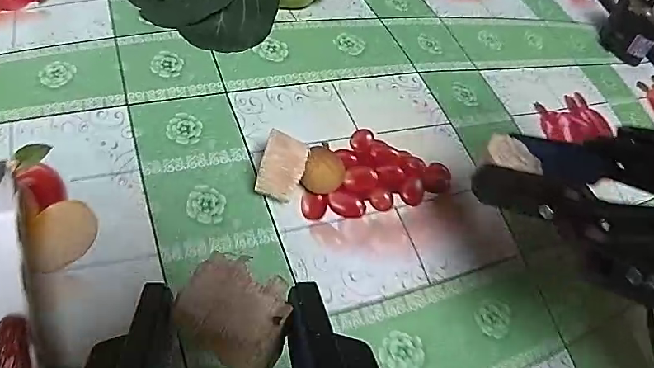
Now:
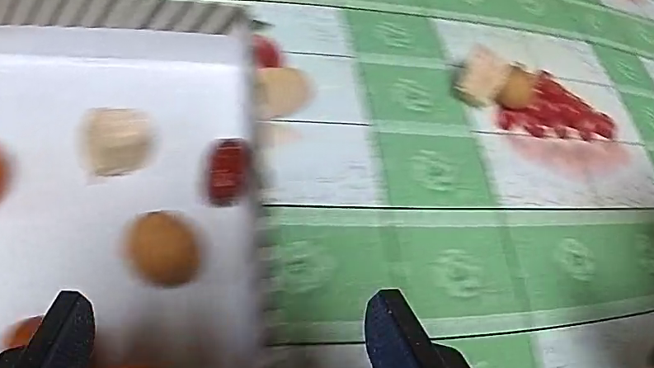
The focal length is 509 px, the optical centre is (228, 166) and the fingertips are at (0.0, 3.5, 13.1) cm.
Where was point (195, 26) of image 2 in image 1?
out of view
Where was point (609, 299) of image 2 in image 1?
out of view
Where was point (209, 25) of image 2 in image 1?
out of view
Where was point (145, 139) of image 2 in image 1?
out of view
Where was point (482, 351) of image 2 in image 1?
out of view
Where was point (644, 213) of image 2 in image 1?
[487, 272]
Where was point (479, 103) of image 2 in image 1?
[280, 198]
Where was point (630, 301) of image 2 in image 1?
out of view
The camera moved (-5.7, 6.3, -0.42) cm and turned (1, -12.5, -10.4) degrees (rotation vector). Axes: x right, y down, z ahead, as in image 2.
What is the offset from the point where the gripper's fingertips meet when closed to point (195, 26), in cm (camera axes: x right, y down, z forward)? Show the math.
Same point in image 1: out of view, so can't triangulate
Depth by eye: about 23.7 cm
Right of the camera: about -1.6 cm
Down from the camera: about -6.7 cm
Offset = (right, down, depth) - fingertips = (-1.6, -6.7, 23.7) - (0.0, 3.5, 13.1) = (-1.6, -10.2, 10.6) cm
Between the fingers? no
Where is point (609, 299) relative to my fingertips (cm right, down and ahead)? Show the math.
Same point in image 1: out of view, so can't triangulate
Depth by eye: about 18.3 cm
Right of the camera: about 17.9 cm
Down from the camera: about 6.2 cm
Offset = (right, down, depth) - fingertips = (17.9, 6.2, 18.3) - (0.0, 3.5, 13.1) = (17.9, 2.7, 5.2) cm
Between the fingers? no
